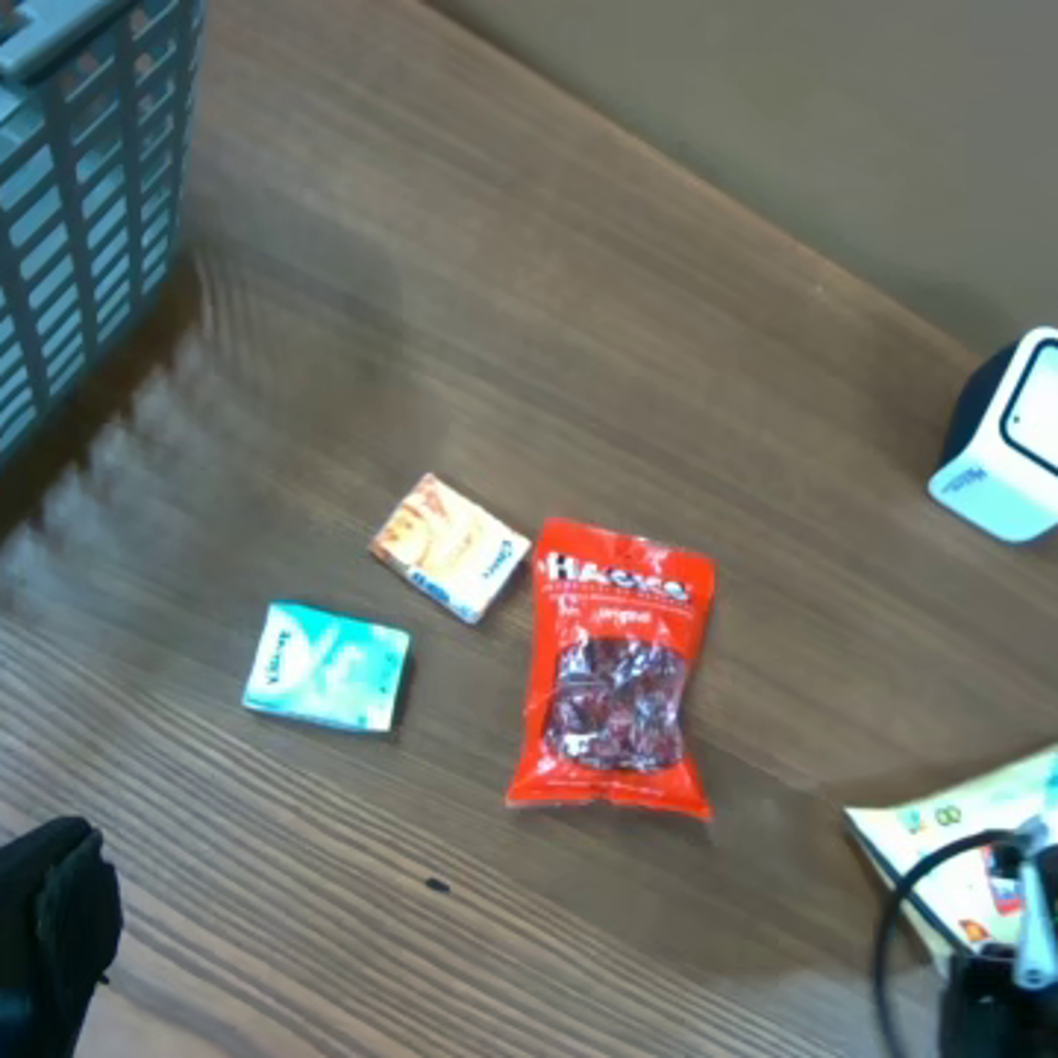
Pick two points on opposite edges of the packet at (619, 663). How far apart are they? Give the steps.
True size ≈ 15.5 cm
Endpoints: (609, 799), (629, 538)
Size in the image = √((629 - 609)² + (799 - 538)²) = 262 px
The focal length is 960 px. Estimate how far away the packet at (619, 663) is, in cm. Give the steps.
Depth = focal length · true size / size in the image = 960 · 15.5 / 262 = 56.8 cm
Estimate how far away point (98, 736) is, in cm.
46.4
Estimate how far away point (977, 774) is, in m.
0.615
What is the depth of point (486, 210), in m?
0.636
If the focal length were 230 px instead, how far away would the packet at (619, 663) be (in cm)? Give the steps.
Depth = focal length · true size / size in the image = 230 · 15.5 / 262 = 13.6 cm
